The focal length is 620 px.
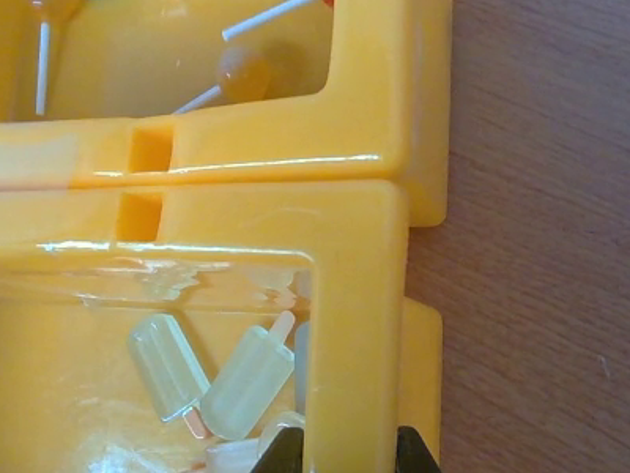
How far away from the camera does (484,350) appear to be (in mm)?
137

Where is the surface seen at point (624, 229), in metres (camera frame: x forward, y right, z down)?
(0.131, 0.068, -0.002)

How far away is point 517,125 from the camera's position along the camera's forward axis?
0.475ft

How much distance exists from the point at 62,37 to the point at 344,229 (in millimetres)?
169

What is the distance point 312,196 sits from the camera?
0.259 feet

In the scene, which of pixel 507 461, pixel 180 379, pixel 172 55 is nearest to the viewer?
pixel 507 461

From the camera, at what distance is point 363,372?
2.97 inches

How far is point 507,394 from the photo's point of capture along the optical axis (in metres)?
0.134

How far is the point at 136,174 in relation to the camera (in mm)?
87

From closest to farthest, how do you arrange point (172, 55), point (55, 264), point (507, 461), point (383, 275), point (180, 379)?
point (383, 275) < point (55, 264) < point (507, 461) < point (180, 379) < point (172, 55)

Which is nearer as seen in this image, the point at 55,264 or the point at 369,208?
the point at 369,208

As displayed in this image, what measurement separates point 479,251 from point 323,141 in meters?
0.076

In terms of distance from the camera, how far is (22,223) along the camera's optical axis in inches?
3.63

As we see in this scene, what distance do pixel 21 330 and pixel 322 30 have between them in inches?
4.94

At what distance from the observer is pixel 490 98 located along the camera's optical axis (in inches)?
5.86

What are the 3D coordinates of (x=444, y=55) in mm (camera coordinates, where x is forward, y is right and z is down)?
(147, 31, -43)

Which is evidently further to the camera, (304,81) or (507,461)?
(304,81)

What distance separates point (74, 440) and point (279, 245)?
128 millimetres

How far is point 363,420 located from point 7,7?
0.635 feet

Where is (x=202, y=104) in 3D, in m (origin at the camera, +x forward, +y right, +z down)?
(0.182, -0.033, -0.038)

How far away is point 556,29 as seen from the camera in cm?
14.6

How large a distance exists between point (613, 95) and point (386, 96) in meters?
0.086

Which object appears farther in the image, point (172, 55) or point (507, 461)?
point (172, 55)
